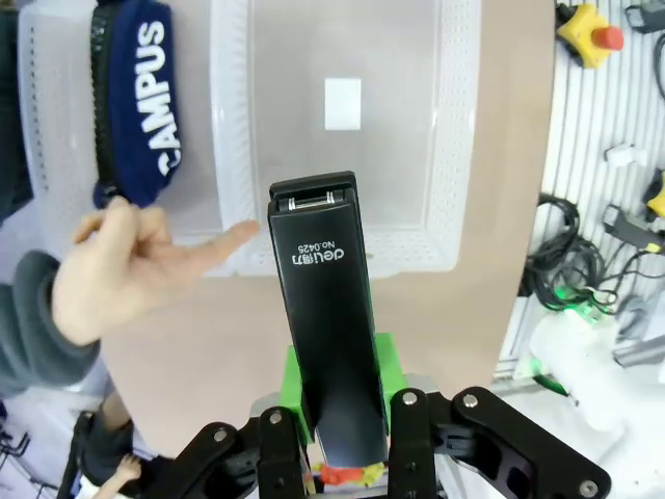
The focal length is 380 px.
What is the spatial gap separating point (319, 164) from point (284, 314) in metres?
0.19

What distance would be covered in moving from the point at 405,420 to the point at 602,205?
2.209ft

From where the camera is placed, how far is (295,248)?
11.3cm

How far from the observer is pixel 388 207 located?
1.322 feet

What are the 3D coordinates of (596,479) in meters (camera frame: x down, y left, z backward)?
(0.052, -0.061, -0.060)

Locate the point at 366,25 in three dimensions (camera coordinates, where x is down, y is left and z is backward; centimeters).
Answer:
(-22.1, -3.1, -31.7)

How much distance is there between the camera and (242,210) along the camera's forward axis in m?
0.36

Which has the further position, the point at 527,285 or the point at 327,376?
the point at 527,285

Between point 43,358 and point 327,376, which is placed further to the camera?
point 43,358

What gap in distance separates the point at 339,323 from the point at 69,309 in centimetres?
18.5

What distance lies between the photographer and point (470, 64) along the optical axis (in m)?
0.28

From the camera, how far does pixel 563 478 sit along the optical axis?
0.07 metres

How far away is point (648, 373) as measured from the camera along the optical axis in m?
0.70

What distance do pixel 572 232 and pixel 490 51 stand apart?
1.256 feet

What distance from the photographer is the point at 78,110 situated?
1.073 ft

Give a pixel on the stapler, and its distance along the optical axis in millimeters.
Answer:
(324, 313), 118 millimeters

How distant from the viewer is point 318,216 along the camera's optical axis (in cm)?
11.1

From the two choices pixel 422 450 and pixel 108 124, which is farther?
pixel 108 124
